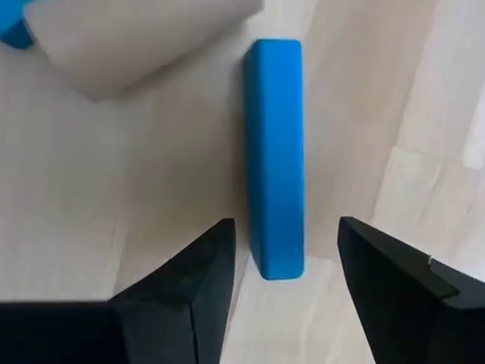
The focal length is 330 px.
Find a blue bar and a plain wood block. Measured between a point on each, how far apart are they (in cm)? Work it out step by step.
Blue bar: at (274, 152), depth ≈ 10.1 cm
Plain wood block: at (140, 40), depth ≈ 8.8 cm
Difference across the image ≈ 4.7 cm
Depth difference = 10.1 - 8.8 = 1.3 cm
Distance = √(difference across the image² + depth difference²) = √(4.7² + 1.3²) = 4.9 cm
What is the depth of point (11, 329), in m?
0.04
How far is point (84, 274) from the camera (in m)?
0.12
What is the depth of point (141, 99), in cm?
11.5
